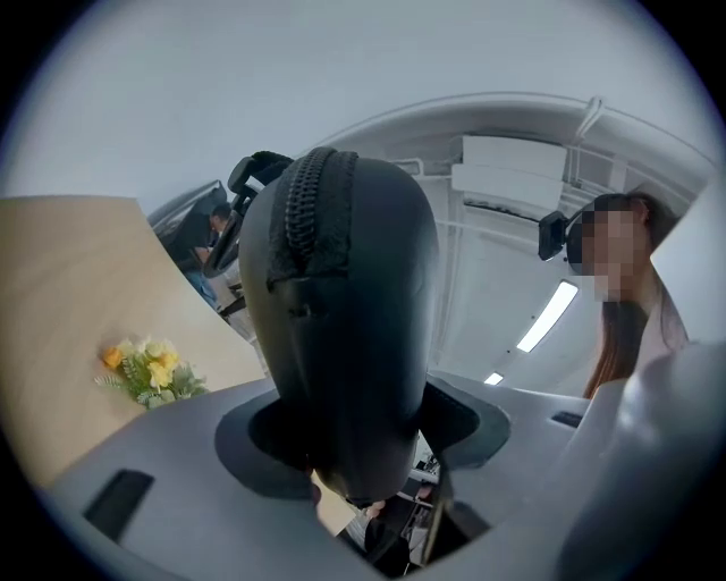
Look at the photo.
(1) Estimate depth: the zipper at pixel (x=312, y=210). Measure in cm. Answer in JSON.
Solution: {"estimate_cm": 4.9}
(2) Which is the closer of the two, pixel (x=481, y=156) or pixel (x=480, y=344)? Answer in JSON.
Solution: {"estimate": "pixel (x=481, y=156)"}
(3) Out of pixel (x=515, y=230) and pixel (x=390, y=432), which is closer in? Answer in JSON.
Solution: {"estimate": "pixel (x=390, y=432)"}
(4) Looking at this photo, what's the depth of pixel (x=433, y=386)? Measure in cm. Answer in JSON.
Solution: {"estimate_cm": 8.1}
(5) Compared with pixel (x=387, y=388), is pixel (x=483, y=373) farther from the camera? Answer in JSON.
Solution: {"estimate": true}
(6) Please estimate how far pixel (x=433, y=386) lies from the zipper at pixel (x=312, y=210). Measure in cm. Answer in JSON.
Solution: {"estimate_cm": 9.9}
